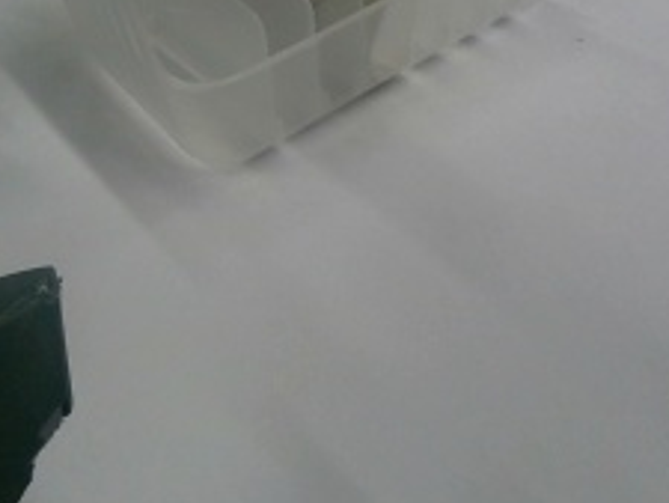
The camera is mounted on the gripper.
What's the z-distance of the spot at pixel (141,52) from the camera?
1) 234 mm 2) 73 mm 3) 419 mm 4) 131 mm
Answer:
1
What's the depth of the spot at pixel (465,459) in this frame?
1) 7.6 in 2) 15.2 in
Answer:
1
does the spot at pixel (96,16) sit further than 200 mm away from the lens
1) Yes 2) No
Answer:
1
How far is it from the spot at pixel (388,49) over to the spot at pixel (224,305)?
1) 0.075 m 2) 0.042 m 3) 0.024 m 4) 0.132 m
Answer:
4
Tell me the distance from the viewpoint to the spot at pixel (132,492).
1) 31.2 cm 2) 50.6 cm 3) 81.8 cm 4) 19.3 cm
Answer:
4
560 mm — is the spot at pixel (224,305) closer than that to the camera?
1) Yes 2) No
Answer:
1
